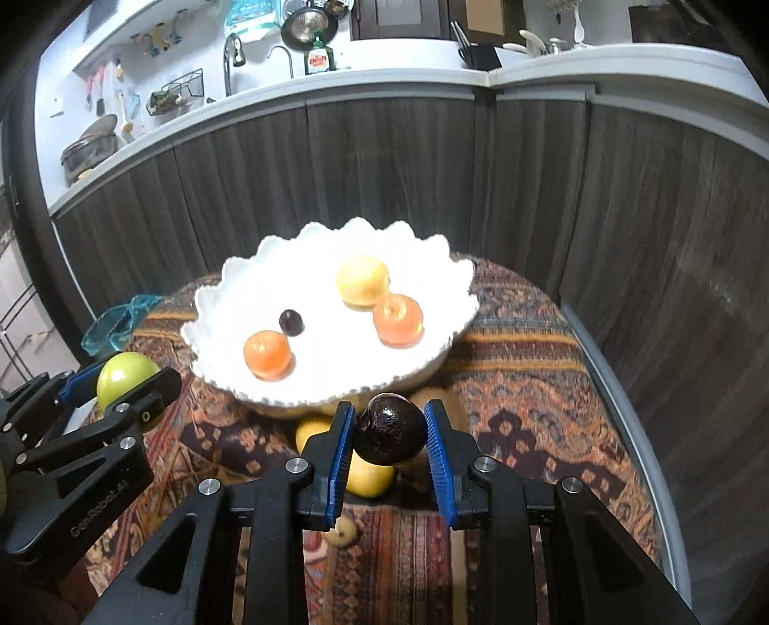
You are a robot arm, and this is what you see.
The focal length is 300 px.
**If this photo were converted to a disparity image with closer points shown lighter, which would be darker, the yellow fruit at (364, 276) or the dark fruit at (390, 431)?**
The yellow fruit

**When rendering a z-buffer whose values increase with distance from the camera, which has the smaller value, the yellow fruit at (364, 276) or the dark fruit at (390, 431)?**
The dark fruit

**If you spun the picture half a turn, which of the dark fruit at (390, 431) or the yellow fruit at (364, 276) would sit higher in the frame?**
The dark fruit

